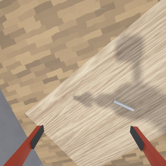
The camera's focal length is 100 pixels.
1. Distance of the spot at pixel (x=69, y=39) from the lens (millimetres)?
Close to 205 mm.
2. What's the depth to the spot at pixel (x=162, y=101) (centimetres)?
About 21.7 cm.
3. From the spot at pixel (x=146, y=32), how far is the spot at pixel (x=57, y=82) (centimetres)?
Close to 21.0 cm.
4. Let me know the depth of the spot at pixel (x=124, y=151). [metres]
About 0.258 m from the camera.
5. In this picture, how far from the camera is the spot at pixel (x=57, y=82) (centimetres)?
The spot at pixel (x=57, y=82) sits about 23.0 cm away.
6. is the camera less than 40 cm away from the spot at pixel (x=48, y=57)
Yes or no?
Yes
